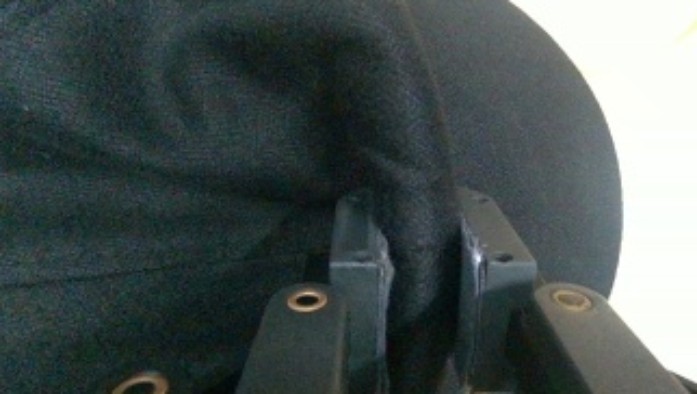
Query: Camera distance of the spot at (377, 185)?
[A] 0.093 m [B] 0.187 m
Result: A
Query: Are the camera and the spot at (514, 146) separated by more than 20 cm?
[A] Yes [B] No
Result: B
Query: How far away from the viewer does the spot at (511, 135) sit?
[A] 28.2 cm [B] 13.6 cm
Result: B
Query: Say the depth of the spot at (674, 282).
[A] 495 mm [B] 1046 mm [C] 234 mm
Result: C
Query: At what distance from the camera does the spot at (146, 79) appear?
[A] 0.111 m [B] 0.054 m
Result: A
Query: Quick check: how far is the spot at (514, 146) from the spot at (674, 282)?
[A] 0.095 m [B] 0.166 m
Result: B
